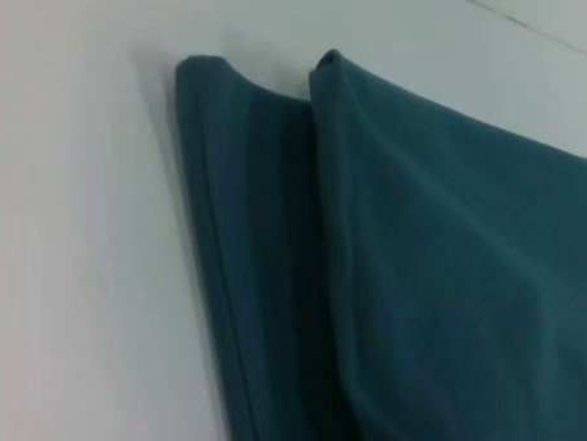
Question: Checking: how far is the point at (174, 157) from my camera right now in m? Just the number.
Answer: 0.234

Question: Give me the depth of the point at (350, 267). Report lengths in m. Just the number.
Answer: 0.222

Question: Quick one: depth of the point at (363, 195) in m? Just the number.
Answer: 0.238

Question: Please report the distance between the lens and the point at (294, 140). Report lengths in m. Just the number.
Answer: 0.258

Question: How much distance separates the camera from the point at (268, 273) in m? Just the number.
Answer: 0.226

